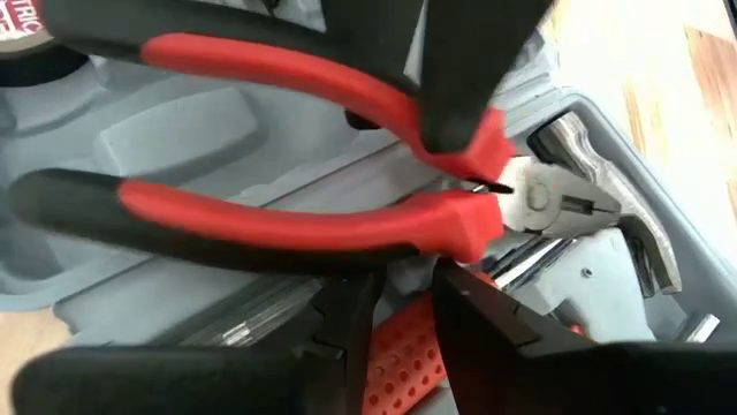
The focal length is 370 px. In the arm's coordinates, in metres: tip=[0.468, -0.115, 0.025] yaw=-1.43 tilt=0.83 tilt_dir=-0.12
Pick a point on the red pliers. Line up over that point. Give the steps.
Red pliers: pixel (344, 219)
Where the gripper would land: (401, 278)
Offset right in the picture ≈ -0.022 m
Offset up in the picture ≈ 0.007 m
Picture right, in the arm's axes = (cos(yaw), sin(yaw)) = (cos(-1.43), sin(-1.43)) = (0.140, -0.990)
Picture up, in the arm's axes = (-sin(yaw), cos(yaw)) = (0.990, 0.140)
Move = offset right × picture right + offset up × picture up = -0.022 × (0.140, -0.990) + 0.007 × (0.990, 0.140) = (0.004, 0.023) m
Target = tip + move = (0.468, -0.115) + (0.004, 0.023) = (0.472, -0.092) m
Length of the move = √(0.004² + 0.023²) = 0.023 m
Already lined up (within 0.02 m)? 0.023 ≥ 0.02, so no
